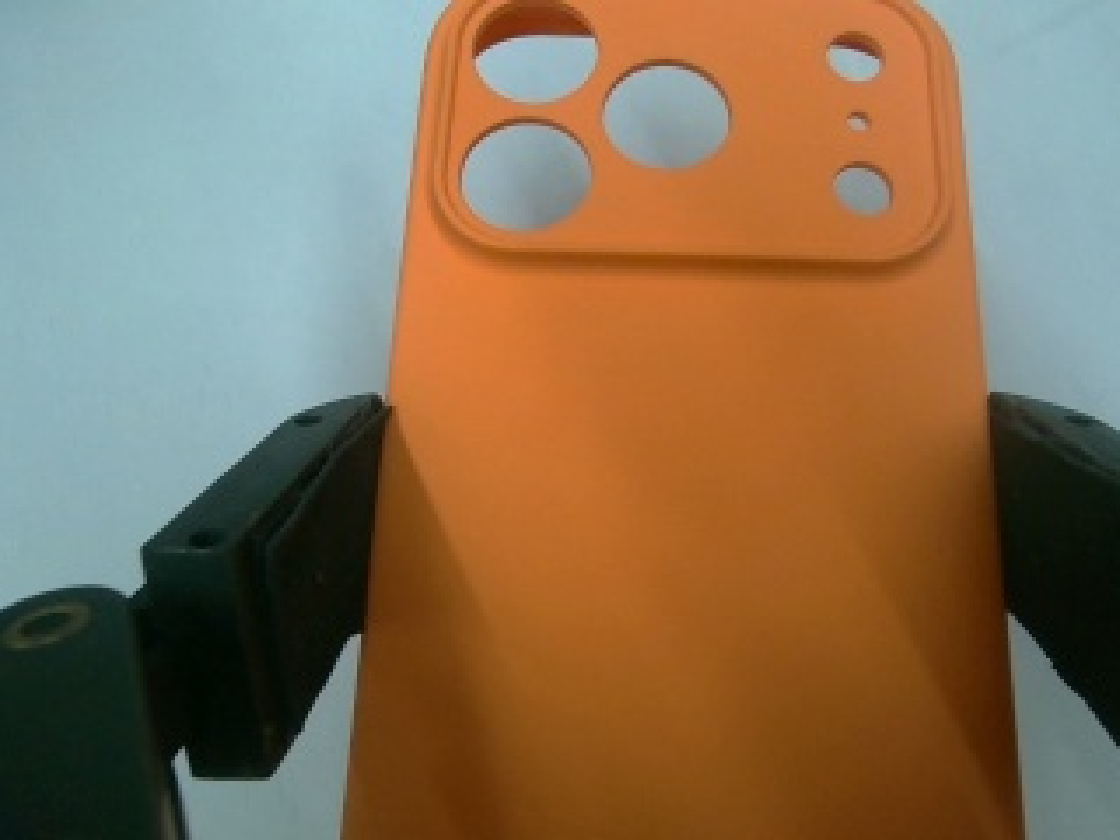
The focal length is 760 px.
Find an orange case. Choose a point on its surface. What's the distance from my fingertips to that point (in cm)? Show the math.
Where the fingertips would meet: at (678, 464), depth ≈ 11.2 cm
Orange case: at (684, 642), depth ≈ 7.9 cm
Forward = object depth - fingertip depth = 7.9 - 11.2 = -3.3 cm
Right of the fingertips ≈ -0.2 cm
Down from the fingertips ≈ 1.7 cm
Distance = sqrt(forward^2 + right^2 + down^2) = sqrt((-3.3)^2 + (-0.2)^2 + 1.7^2) = 3.7 cm
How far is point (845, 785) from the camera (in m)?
0.076
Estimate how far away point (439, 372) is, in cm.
8.6
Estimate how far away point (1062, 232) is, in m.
0.148
